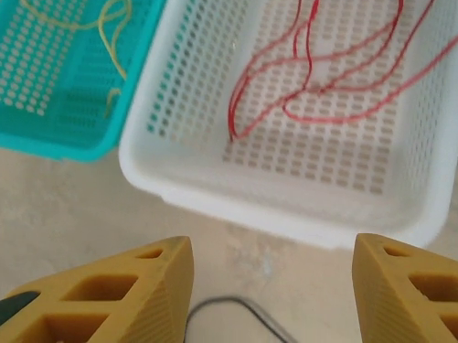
gap between jaw tips and the white basket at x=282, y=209 in mm?
Around 166mm, I'd say.

